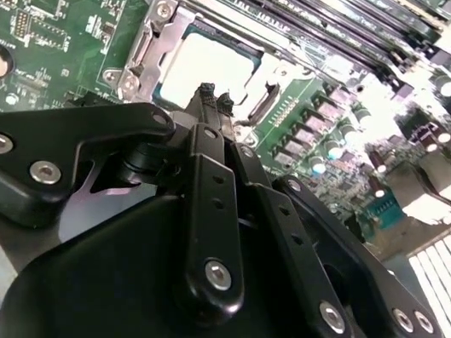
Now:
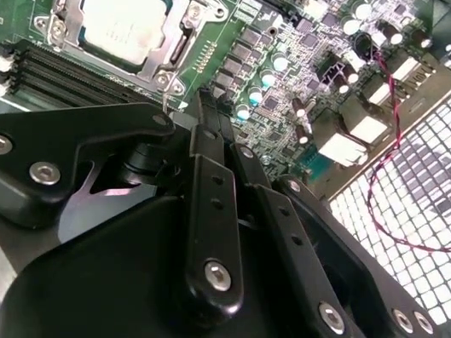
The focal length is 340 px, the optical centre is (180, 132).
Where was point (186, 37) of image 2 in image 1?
[268, 94]
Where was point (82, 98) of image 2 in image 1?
hidden
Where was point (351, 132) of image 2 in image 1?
[440, 191]
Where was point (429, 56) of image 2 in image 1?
out of view
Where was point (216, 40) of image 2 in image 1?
[299, 96]
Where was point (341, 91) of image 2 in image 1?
[429, 149]
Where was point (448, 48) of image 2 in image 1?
out of view
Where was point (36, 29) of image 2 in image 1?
[104, 82]
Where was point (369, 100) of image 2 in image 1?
out of view
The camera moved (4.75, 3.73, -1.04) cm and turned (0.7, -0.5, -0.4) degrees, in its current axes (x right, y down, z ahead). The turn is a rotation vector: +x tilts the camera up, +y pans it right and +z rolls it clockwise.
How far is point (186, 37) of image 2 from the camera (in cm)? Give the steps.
Match in image 1: (268, 94)
Lens distortion: small
Without the rotation = (268, 94) rotated by (-0.7, 0.5, 0.4) degrees = (271, 99)
Disparity in x = 271 − 186 = 85 px
Pixels from centre = 271 − 180 = 91 px
Depth = (focal length × move right − pixels from centre × move ahead) ÷ disparity = (340 × 4.75 − 91 × (-1.04)) ÷ 85 = (1615 − (-94.64)) ÷ 85 = 1709.64 ÷ 85 = 20.1 cm
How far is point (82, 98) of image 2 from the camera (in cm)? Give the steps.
Match in image 1: hidden, so can't triangulate
Depth by eye ≈ 23.6 cm
